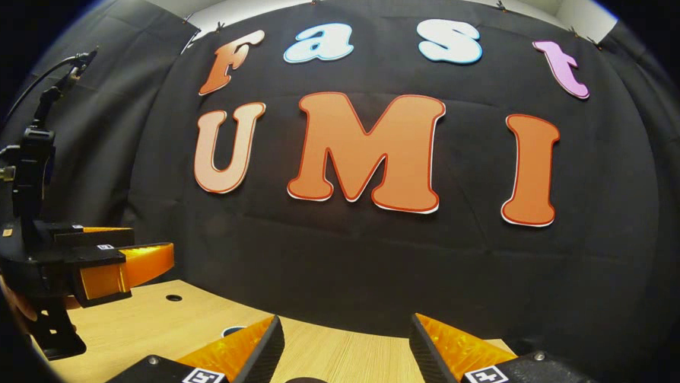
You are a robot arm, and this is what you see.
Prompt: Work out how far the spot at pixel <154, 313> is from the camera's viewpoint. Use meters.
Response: 0.414 meters

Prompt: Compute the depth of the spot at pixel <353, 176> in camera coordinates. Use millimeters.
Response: 557 millimeters

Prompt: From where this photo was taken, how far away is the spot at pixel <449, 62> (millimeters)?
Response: 502 millimeters

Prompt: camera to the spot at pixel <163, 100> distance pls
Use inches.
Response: 30.0 inches

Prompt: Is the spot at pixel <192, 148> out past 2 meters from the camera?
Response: no

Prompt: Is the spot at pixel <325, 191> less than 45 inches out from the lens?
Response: yes

